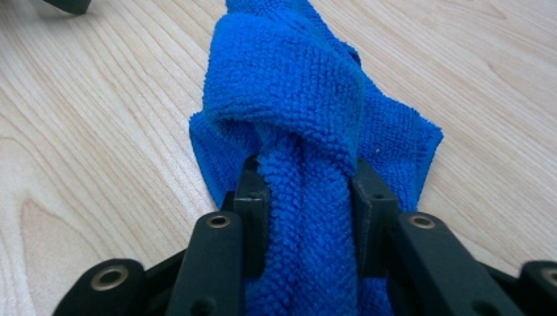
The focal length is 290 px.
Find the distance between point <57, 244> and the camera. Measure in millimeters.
111 mm.
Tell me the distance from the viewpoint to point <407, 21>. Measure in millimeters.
186 mm.
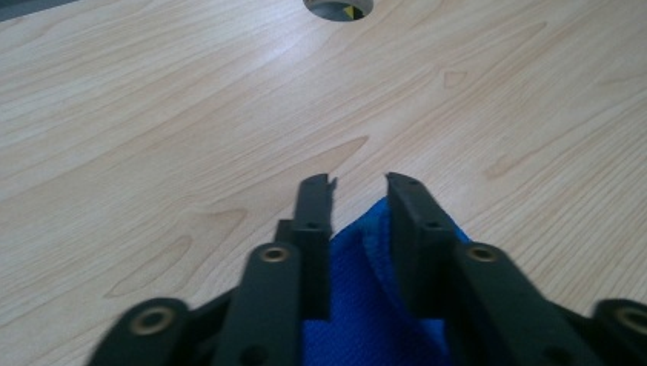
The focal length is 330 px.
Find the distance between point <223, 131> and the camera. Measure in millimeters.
168 mm.
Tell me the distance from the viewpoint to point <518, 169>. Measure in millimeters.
170 mm.
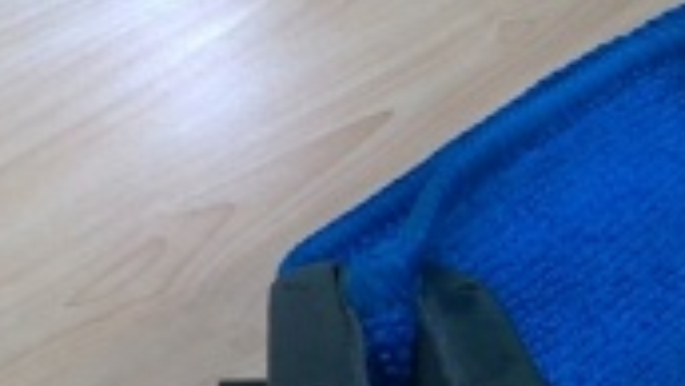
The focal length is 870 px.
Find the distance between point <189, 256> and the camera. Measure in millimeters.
260 mm.
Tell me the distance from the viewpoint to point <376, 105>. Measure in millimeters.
315 mm.
